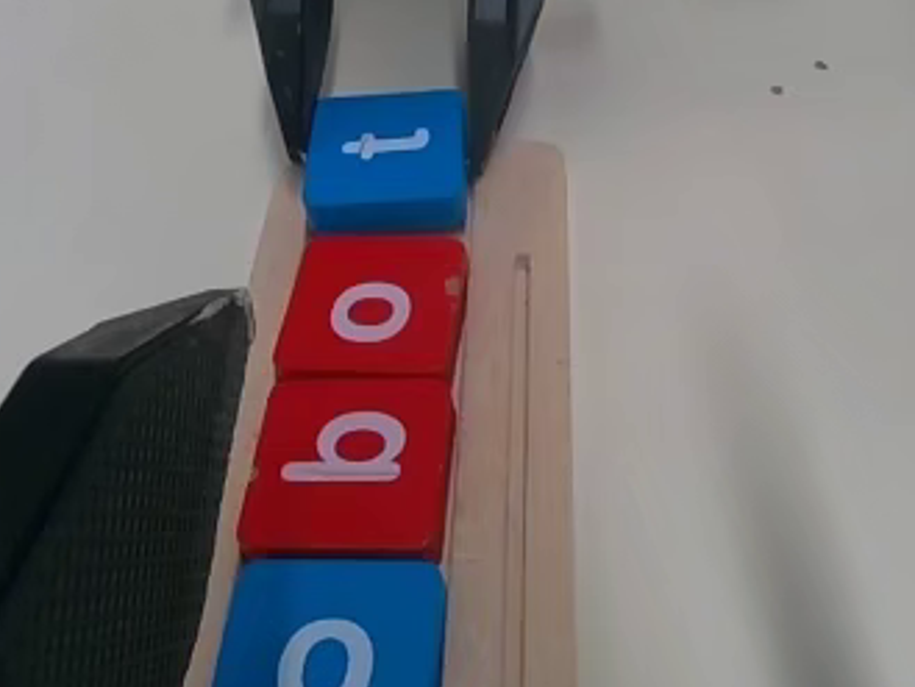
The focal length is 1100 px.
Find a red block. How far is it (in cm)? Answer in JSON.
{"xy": [376, 304], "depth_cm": 19.0}
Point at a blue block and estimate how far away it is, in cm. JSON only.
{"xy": [326, 685], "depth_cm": 14.6}
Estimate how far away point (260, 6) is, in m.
0.216
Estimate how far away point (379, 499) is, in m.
0.164
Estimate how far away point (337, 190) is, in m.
0.206
